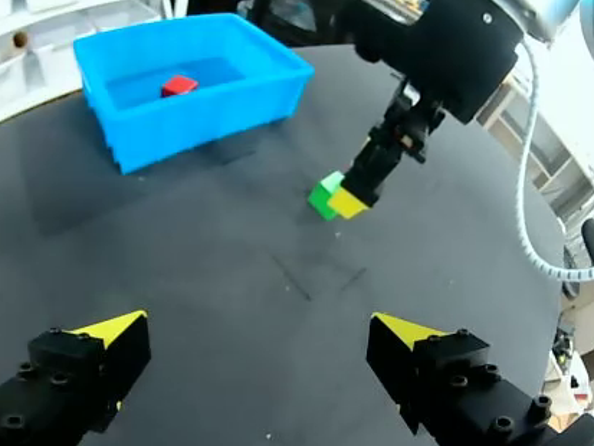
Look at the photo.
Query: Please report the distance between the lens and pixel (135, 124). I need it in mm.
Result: 206 millimeters
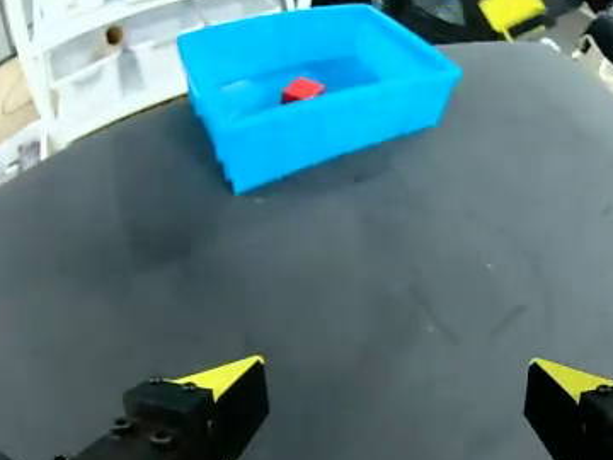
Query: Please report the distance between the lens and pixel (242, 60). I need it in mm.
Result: 352 millimeters
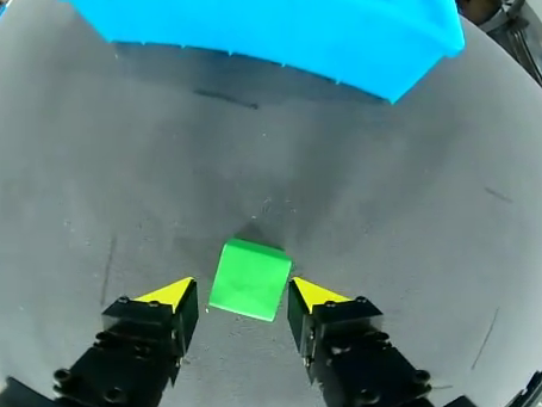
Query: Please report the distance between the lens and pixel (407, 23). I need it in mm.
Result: 69 millimeters
